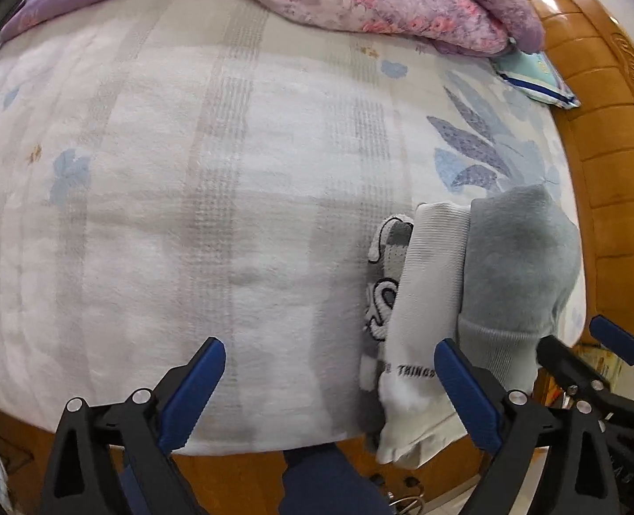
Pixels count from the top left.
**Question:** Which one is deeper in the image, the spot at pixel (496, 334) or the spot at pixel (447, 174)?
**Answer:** spot at pixel (447, 174)

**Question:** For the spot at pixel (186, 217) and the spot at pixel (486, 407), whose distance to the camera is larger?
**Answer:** spot at pixel (186, 217)

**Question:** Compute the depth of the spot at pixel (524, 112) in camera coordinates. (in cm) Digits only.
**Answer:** 56

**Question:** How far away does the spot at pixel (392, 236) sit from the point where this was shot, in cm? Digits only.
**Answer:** 31

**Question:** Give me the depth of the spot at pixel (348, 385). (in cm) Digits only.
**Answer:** 34

